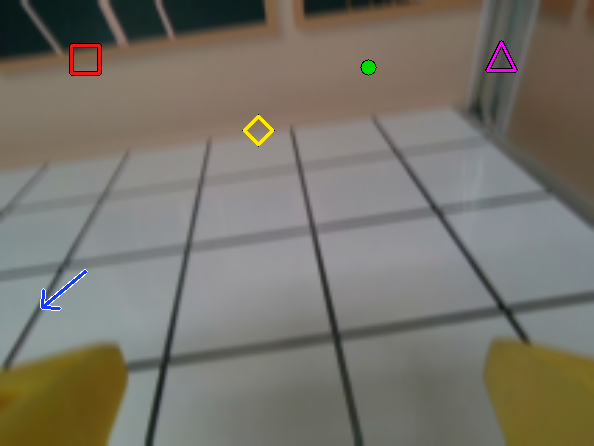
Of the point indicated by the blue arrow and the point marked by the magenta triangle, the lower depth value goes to the point indicated by the blue arrow.
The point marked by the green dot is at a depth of 45.0 centimeters.
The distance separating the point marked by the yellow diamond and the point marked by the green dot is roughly 15.9 centimeters.
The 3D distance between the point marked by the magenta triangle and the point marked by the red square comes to 48.5 centimeters.
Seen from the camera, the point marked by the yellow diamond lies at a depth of 48.2 centimeters.
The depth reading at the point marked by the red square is 41.6 centimeters.
